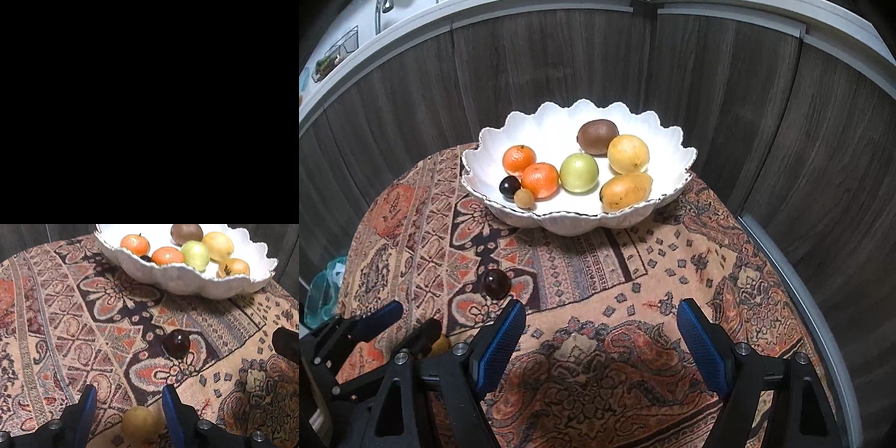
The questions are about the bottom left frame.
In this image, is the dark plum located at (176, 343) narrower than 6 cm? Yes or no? Yes
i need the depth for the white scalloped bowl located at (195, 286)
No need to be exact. The white scalloped bowl located at (195, 286) appears at a camera distance of 18 cm.
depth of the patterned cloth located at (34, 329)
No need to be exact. The z-distance from the camera to the patterned cloth located at (34, 329) is 20 cm.
